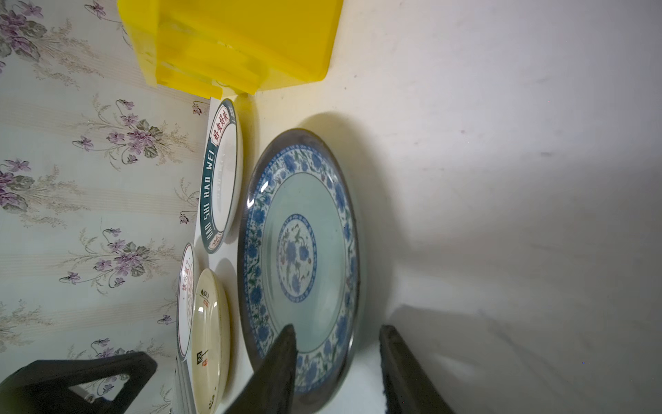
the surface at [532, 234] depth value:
6.3 cm.
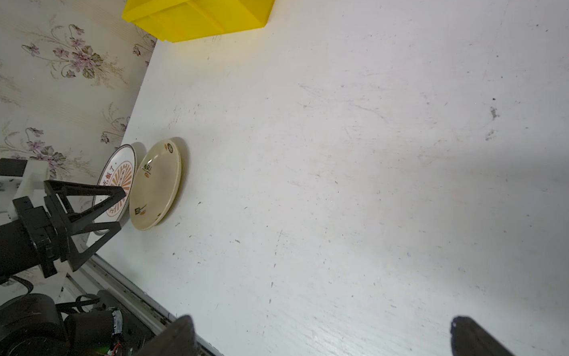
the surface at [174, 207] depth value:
47.1 cm.
